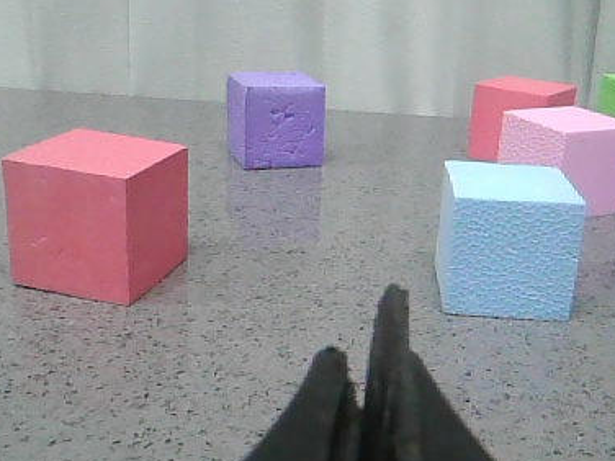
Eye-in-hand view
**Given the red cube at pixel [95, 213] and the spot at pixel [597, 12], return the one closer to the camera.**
The closer one is the red cube at pixel [95, 213].

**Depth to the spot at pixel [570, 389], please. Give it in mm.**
The camera is 313 mm from the spot at pixel [570, 389].

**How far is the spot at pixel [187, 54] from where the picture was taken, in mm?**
I'd estimate 778 mm.

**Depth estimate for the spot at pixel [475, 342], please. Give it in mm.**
It's about 347 mm away.

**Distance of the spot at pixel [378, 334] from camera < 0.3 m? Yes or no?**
yes

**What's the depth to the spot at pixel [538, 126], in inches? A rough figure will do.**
Close to 20 in.

